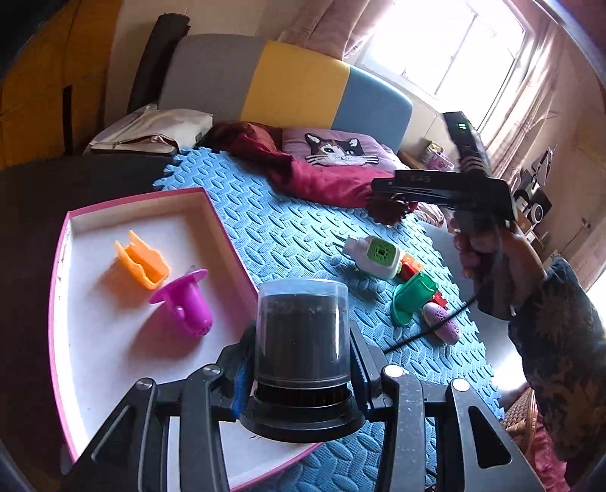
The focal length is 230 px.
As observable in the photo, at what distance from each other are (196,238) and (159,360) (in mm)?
142

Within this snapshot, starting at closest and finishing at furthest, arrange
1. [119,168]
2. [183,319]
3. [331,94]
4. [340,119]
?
[183,319]
[119,168]
[331,94]
[340,119]

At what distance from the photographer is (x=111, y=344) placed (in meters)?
0.137

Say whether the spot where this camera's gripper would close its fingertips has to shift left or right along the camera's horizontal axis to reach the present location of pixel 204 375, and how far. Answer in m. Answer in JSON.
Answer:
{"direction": "left", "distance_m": 0.035}

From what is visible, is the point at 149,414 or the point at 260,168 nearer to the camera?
the point at 149,414

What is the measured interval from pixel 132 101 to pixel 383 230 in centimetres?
113.8

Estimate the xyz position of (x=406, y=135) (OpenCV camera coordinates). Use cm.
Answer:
(66.6, -81.1, 118.7)

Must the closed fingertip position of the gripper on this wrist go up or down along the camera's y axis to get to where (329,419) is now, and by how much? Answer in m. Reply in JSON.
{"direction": "down", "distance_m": 0.024}

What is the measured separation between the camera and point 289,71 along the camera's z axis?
2.247 ft

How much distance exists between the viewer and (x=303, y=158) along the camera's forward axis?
0.705 meters

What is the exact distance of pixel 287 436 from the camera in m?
0.066

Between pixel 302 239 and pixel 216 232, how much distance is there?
0.116 metres

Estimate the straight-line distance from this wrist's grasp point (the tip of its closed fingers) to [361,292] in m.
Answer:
0.172

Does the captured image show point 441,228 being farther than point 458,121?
Yes

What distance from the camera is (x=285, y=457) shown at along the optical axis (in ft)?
0.433

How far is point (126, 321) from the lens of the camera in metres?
0.155

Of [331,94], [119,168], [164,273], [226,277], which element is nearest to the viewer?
[164,273]

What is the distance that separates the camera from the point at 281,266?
26.6cm

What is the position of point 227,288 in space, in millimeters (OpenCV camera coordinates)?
(-71, 23, 218)

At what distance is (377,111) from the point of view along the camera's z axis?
2.744 feet

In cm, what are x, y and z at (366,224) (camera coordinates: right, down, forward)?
(11.8, -7.3, 40.7)

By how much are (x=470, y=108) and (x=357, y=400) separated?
6.447ft

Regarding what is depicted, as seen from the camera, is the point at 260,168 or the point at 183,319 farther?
the point at 260,168

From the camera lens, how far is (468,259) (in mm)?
193

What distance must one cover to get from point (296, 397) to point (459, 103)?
1.880 meters

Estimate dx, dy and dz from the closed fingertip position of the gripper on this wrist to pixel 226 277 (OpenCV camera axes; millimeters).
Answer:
(-74, -21, 94)

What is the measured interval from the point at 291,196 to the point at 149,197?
224 millimetres
